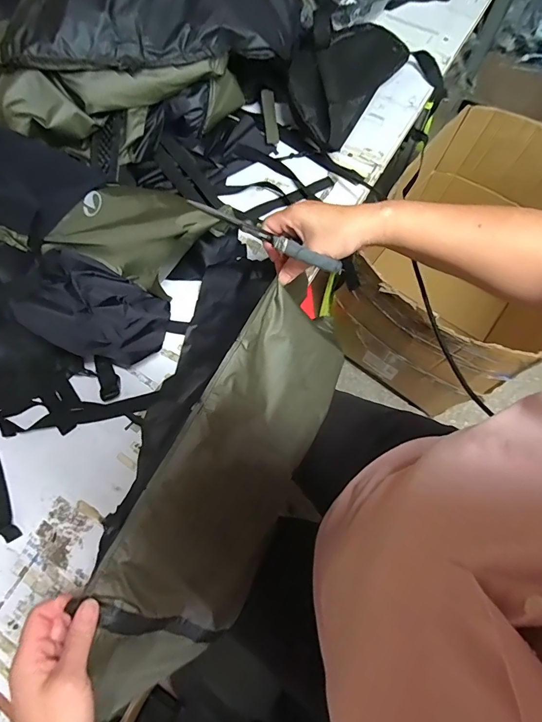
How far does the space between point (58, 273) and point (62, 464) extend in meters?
0.243

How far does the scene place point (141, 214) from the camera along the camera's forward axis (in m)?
0.468

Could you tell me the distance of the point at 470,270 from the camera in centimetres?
39.4

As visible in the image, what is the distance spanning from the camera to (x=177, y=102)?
21.96 inches

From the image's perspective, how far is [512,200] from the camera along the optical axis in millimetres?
1153

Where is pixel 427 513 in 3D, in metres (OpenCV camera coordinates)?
(0.110, 0.109, 0.289)

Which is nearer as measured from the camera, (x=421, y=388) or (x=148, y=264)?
(x=148, y=264)

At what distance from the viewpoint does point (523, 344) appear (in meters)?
0.760

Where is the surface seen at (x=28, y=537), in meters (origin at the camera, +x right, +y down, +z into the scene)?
(-0.284, 0.206, 0.443)

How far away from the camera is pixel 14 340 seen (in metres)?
0.502

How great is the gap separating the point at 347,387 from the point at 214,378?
92.7cm

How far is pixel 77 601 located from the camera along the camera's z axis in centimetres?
33.5

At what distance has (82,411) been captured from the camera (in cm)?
48.7

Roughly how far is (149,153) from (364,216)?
350 millimetres

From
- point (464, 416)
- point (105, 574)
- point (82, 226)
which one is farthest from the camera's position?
point (464, 416)

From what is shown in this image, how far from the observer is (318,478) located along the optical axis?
0.586 metres

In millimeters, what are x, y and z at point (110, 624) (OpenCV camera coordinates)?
(-145, 235, 346)

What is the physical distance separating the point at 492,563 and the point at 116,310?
1.545 ft

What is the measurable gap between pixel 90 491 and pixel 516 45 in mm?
1973

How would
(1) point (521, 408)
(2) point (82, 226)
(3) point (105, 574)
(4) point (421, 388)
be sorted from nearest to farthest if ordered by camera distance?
1. (1) point (521, 408)
2. (3) point (105, 574)
3. (2) point (82, 226)
4. (4) point (421, 388)

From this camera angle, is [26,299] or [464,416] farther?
[464,416]

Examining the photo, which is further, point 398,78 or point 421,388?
point 421,388

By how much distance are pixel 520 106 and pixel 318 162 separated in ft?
4.822
